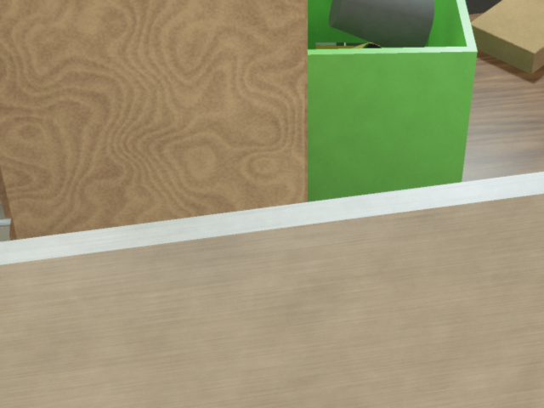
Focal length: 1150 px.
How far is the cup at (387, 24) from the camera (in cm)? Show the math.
Physical size: about 12.1 cm
Edge pixels: (329, 24), (432, 24)
Size in the image = 432 - 329 = 103 px
Distance = focal length * physical size / size in the image = 1150 * 12.1 / 103 = 135.1 cm
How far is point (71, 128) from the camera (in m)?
0.94
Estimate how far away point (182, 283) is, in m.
0.72
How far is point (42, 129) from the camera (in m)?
0.94
